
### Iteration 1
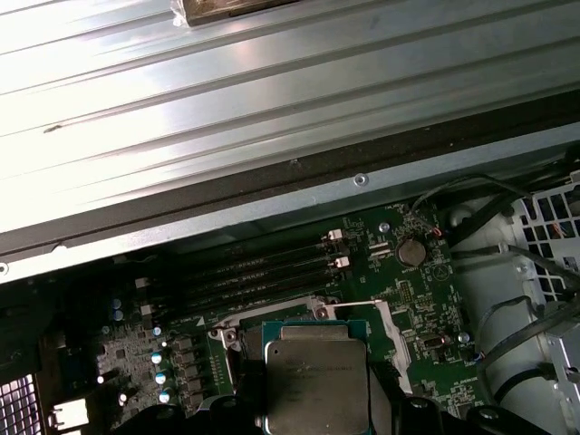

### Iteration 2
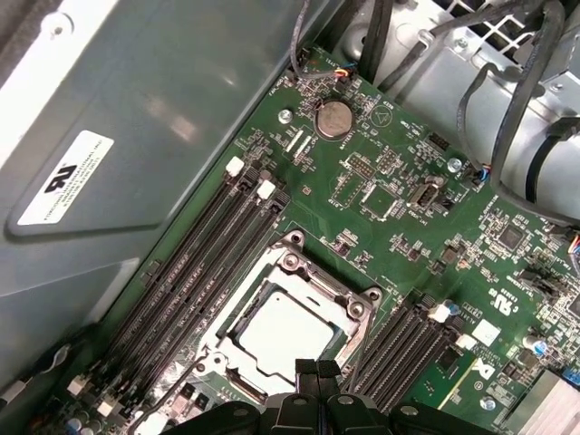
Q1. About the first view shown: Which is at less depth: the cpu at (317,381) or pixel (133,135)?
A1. The cpu at (317,381)


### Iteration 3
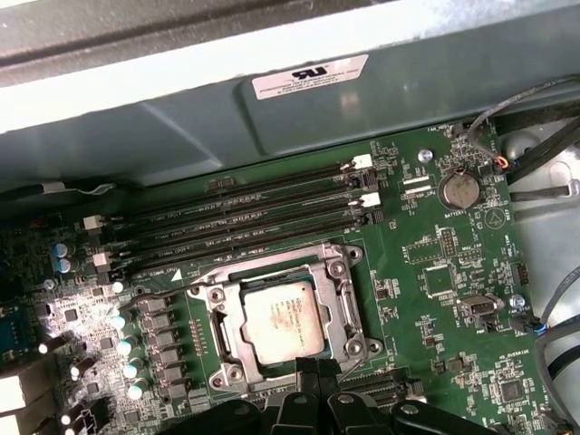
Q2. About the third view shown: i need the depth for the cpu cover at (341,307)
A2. 0.201 m

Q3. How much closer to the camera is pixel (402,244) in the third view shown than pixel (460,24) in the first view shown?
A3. 0.109 m

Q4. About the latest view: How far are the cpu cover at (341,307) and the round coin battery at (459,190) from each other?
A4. 0.094 m

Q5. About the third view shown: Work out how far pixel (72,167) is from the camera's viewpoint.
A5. 0.147 m

